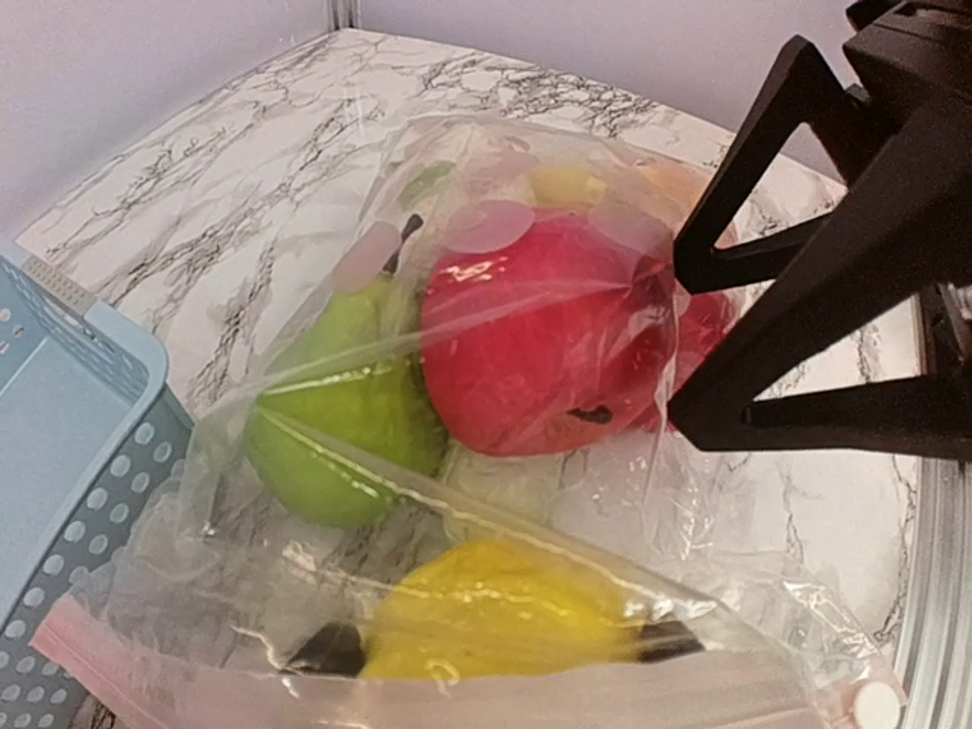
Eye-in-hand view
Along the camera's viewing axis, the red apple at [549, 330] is 5 in out.
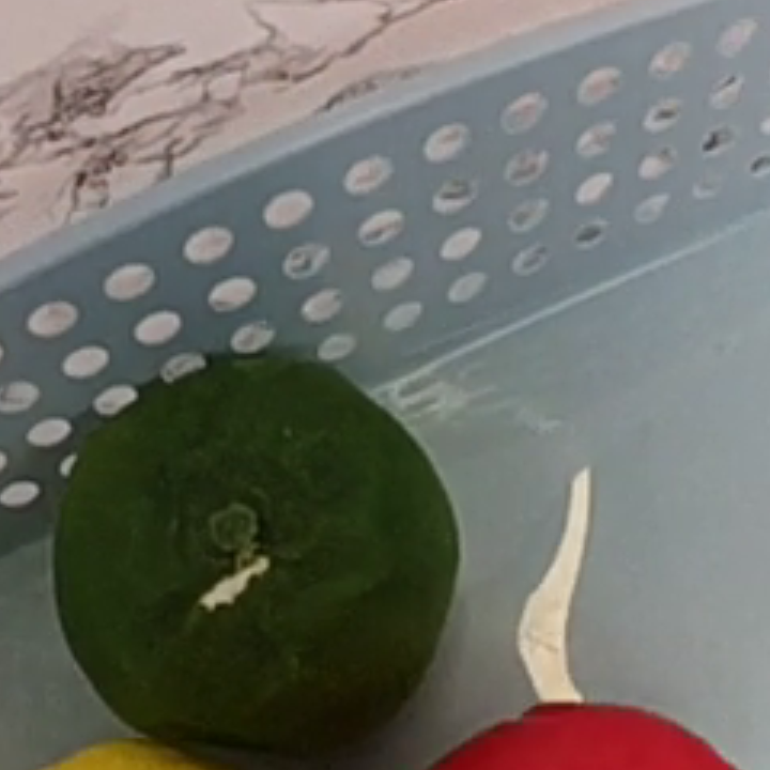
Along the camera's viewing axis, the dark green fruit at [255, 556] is 7 in out.
